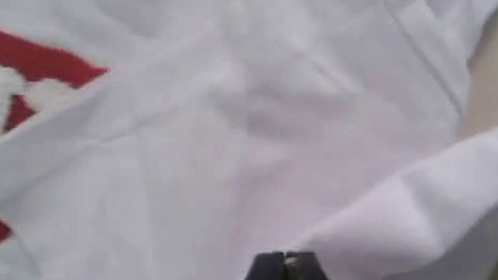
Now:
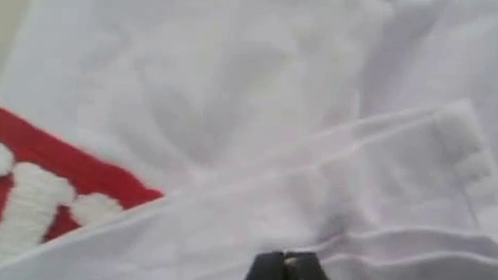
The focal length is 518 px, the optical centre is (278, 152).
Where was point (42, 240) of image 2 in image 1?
[3, 130]
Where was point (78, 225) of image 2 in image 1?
[34, 111]
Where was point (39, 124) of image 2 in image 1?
out of view
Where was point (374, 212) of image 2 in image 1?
[308, 42]
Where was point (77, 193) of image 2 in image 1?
[26, 81]
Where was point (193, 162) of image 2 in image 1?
[134, 32]
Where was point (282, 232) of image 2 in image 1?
[227, 79]
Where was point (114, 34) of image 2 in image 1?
out of view
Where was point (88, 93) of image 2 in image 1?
out of view
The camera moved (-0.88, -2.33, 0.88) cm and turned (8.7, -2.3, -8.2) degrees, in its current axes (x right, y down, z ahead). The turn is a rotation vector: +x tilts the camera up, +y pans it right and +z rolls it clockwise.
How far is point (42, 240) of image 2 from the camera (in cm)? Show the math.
Match in image 1: (3, 130)
Lens distortion: small
With the camera's turn undone = (3, 130) rotated by (-8.7, 2.3, 8.2) degrees = (29, 171)
Parallax in y = 171 - 240 = -69 px
Pixels from centre = 171 - 152 = 19 px
Depth = (focal length * move down - pixels from centre * move ahead) / parallax = (518 * (-2.33) - 19 * 0.88) / (-69) = (-1206.94 - 16.72) / (-69) = -1223.66 / (-69) = 17.7 cm
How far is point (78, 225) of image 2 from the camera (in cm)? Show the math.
Match in image 1: (34, 111)
Lens distortion: small
With the camera's turn undone = (34, 111) rotated by (-8.7, 2.3, 8.2) degrees = (63, 157)
Parallax in y = 157 - 225 = -68 px
Pixels from centre = 157 - 152 = 5 px
Depth = (focal length * move down - pixels from centre * move ahead) / parallax = (518 * (-2.33) - 5 * 0.88) / (-68) = (-1206.94 - 4.4) / (-68) = -1211.34 / (-68) = 17.8 cm
